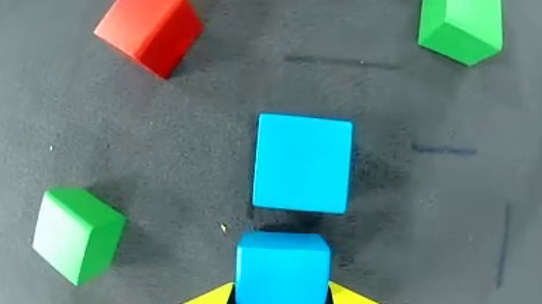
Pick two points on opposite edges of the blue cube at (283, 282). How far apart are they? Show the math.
Physical span ≈ 2.9 cm
Opposite edges: (235, 282), (328, 282)
Span in pixels = 328 − 235 = 93 px
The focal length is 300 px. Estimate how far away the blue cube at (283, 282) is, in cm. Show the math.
Depth = focal length × physical span / span in pixels = 300 × 2.9 / 93 = 9.4 cm
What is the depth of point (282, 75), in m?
0.12
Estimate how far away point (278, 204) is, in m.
0.09
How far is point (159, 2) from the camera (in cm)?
9.0
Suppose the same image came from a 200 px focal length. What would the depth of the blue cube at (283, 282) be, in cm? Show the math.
Depth = focal length × physical span / span in pixels = 200 × 2.9 / 93 = 6.2 cm
